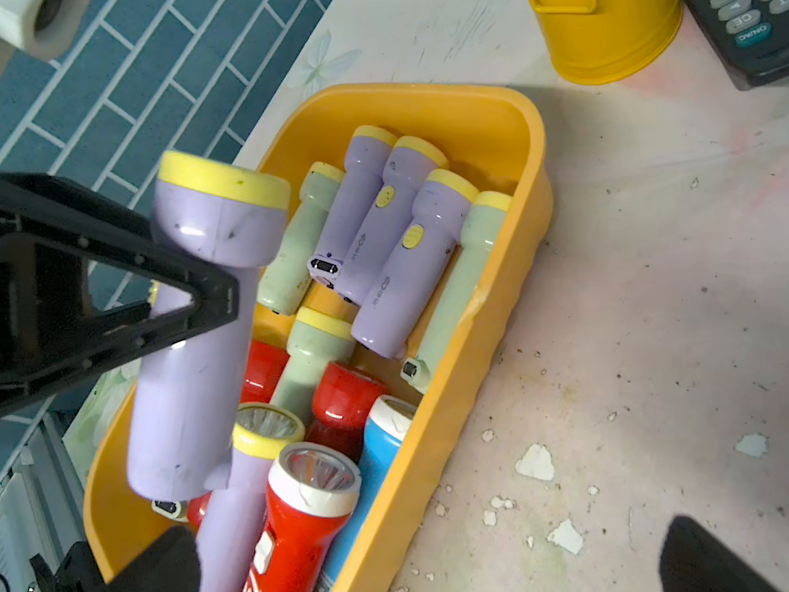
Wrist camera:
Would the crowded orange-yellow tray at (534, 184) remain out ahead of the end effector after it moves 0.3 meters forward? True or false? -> False.
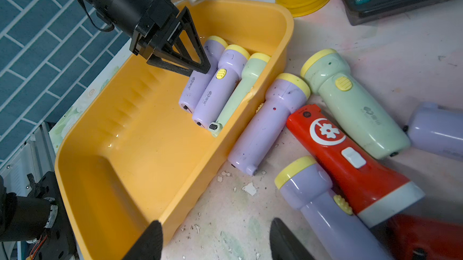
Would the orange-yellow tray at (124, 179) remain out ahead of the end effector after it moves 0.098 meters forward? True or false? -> True.
